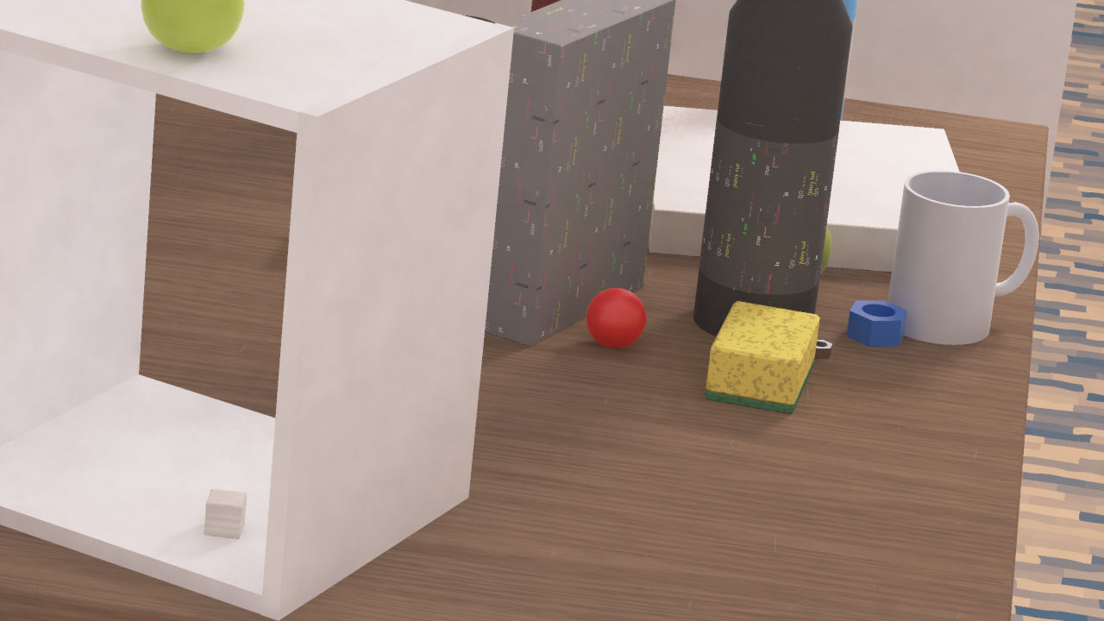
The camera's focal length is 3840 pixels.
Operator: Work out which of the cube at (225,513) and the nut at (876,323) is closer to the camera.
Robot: The cube
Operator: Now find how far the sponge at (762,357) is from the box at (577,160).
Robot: 20 cm
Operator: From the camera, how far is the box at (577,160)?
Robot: 270 cm
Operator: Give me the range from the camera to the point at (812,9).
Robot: 268 cm
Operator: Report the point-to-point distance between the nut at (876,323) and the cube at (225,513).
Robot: 62 cm
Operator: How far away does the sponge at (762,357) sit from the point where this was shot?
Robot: 264 cm
